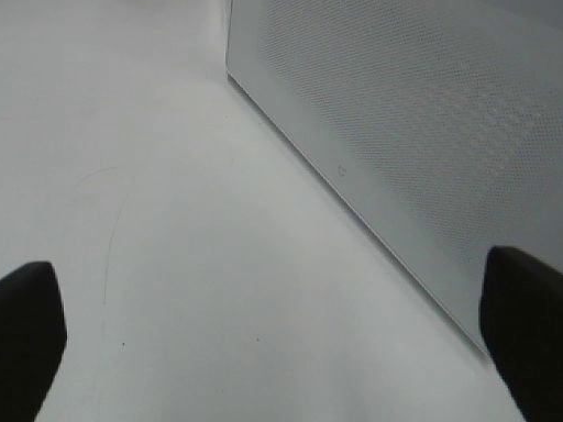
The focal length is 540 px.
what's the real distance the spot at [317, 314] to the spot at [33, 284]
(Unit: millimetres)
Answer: around 303 millimetres
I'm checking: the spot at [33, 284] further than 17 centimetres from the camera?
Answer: no
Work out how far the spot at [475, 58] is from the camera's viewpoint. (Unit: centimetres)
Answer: around 28.8 centimetres
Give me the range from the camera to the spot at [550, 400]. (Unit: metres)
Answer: around 0.101 metres
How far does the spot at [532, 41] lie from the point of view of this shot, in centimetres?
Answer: around 25.7 centimetres
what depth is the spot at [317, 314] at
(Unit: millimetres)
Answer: around 396 millimetres
